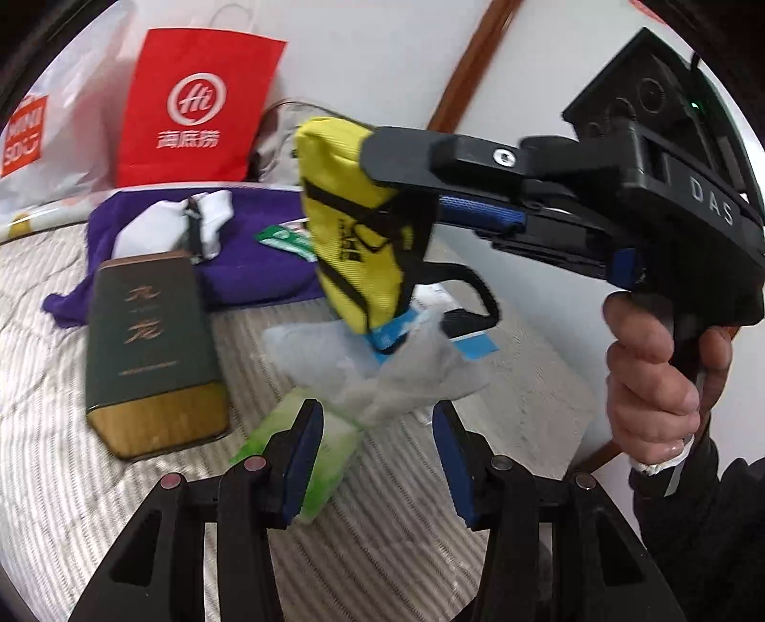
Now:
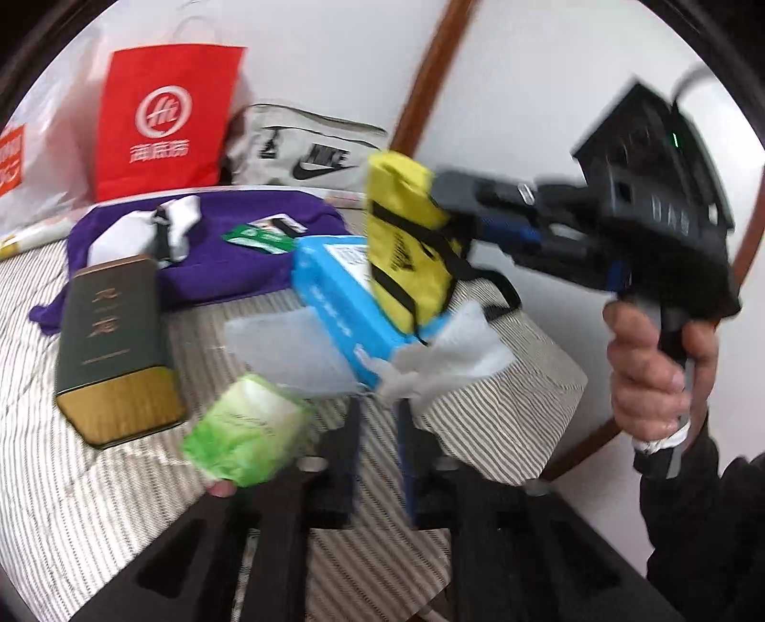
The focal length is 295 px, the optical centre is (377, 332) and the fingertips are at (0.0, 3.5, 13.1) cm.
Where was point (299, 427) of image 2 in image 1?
[353, 446]
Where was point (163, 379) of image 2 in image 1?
[214, 395]
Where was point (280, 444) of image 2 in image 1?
[338, 463]
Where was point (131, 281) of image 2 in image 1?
[172, 280]
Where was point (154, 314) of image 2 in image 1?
[200, 321]
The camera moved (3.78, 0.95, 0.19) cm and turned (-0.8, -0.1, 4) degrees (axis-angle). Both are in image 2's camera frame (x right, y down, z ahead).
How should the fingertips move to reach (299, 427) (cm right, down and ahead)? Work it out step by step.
Match in image 1: (353, 446)
Lens distortion: too large to triangulate
Depth ≈ 16.6 cm
Right of the camera ≈ -4.7 cm
Down from the camera ≈ 5.7 cm
Offset = (right, down, depth) − fingertips = (-4.7, 5.7, 16.6) − (0.0, 3.5, 13.1) = (-4.7, 2.2, 3.5) cm
Would closing now pinch that exact spot? no
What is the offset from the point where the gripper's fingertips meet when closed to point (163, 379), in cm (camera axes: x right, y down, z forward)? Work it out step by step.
Match in image 1: (214, 395)
Lens distortion: too large to triangulate
Depth ≈ 12.6 cm
Right of the camera ≈ -11.5 cm
Down from the camera ≈ 2.5 cm
Offset = (right, down, depth) − fingertips = (-11.5, 2.5, 12.6) − (0.0, 3.5, 13.1) = (-11.5, -1.0, -0.5) cm
Would closing now pinch that exact spot? no
